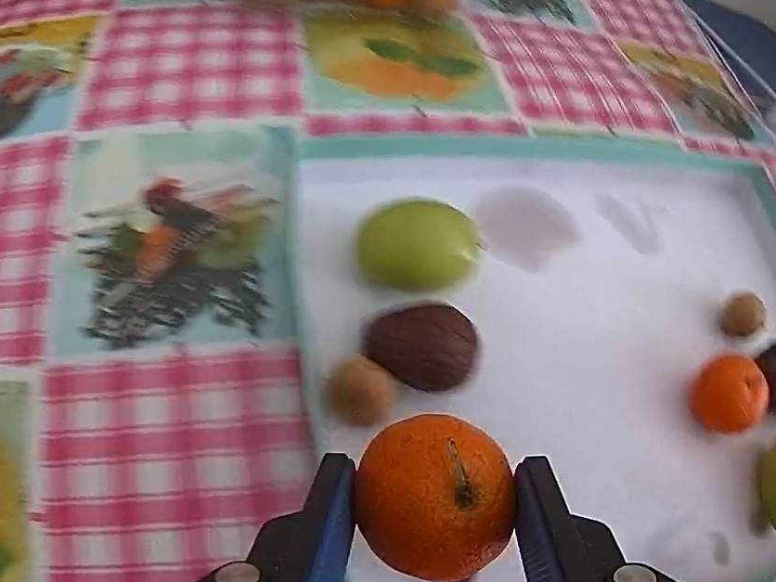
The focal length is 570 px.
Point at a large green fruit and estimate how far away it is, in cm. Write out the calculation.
Position in the image: (416, 246)
Edge pixels: (356, 245), (480, 245)
Size in pixels = 480 − 356 = 124 px
True size ≈ 4.9 cm
Distance from the camera = focal length × true size / size in pixels = 570 × 4.9 / 124 = 22.5 cm
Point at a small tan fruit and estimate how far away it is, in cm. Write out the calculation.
Position in the image: (359, 388)
Edge pixels: (331, 375), (390, 410)
Size in pixels = √((390 − 331)² + (410 − 375)²) = 69 px
True size ≈ 2.5 cm
Distance from the camera = focal length × true size / size in pixels = 570 × 2.5 / 69 = 20.7 cm
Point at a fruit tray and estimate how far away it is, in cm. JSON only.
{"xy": [616, 246], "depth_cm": 28.9}
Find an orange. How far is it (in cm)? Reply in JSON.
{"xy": [436, 493], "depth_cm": 10.3}
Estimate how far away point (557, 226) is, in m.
0.284
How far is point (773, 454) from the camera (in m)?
0.237
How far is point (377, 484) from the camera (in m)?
0.105
